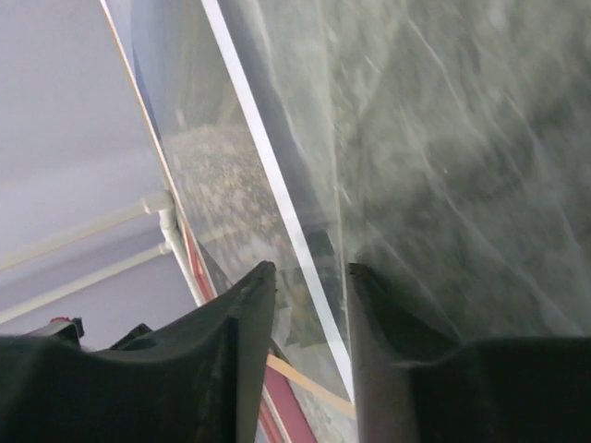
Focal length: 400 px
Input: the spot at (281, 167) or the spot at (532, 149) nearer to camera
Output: The spot at (532, 149).
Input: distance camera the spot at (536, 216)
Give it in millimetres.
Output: 70 mm.
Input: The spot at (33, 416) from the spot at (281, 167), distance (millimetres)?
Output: 130 mm.
